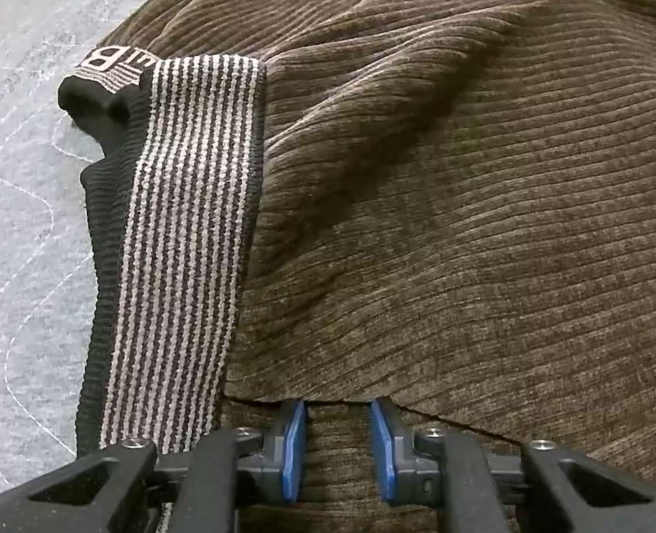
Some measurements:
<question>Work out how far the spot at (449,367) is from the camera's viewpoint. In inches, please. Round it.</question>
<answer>Maybe 6 inches.</answer>
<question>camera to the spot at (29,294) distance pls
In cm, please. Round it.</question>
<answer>About 24 centimeters from the camera.</answer>
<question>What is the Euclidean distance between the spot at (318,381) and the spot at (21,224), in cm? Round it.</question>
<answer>I'd say 23 centimeters.</answer>
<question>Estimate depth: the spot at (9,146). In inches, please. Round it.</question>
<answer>The depth is 12 inches.</answer>
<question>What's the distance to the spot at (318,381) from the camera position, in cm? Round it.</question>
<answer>Looks like 16 centimeters.</answer>
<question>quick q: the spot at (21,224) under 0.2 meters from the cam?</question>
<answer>No.</answer>
